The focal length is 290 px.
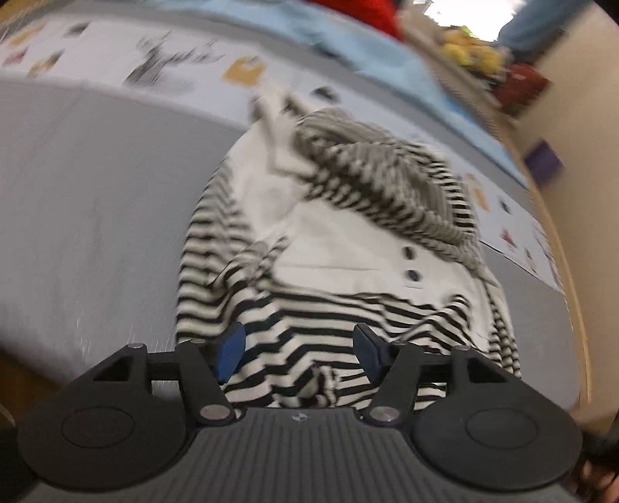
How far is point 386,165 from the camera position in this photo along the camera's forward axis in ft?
1.212

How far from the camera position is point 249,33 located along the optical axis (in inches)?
21.78

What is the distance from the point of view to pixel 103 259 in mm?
215

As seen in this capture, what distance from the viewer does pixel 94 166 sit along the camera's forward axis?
0.806 feet

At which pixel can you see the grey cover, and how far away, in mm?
(96, 213), 229 mm

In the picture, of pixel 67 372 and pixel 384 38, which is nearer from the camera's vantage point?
pixel 67 372

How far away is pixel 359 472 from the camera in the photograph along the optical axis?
4.2 centimetres

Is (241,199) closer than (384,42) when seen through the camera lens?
Yes

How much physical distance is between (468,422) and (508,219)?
0.843m

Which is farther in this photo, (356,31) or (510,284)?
(356,31)

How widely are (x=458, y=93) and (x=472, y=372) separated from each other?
1622 mm

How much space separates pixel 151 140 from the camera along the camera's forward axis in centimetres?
29.3

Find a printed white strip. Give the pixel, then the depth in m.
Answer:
(115, 58), 0.332 m

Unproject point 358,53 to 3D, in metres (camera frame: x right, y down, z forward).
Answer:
(0.161, -0.595, 0.661)

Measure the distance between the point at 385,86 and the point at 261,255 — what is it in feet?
2.368

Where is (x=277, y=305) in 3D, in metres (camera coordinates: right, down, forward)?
(-0.022, 0.041, 0.252)

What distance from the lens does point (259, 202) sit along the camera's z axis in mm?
296

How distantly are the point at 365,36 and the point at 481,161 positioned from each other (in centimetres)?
53.8

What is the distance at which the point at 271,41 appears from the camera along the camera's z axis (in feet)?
1.869
